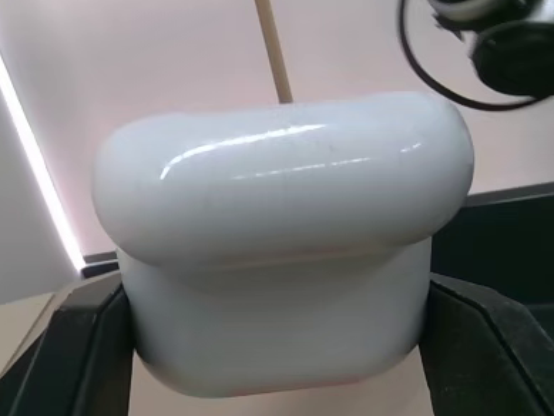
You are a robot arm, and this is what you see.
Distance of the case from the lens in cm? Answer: 7.7
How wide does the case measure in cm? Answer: 4.4
